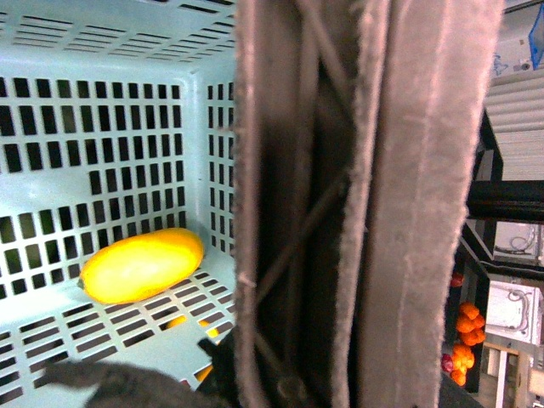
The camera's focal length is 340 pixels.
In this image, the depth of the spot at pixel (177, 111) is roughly 31.9 centimetres.
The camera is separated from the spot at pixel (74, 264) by 29.7 centimetres.
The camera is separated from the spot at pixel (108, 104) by 27.8 centimetres.
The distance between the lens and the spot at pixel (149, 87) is 29.8 centimetres.
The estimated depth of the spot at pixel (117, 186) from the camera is 30.1 centimetres.
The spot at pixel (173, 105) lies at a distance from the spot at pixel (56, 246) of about 16.0 centimetres.
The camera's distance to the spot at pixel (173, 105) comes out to 31.5 centimetres.
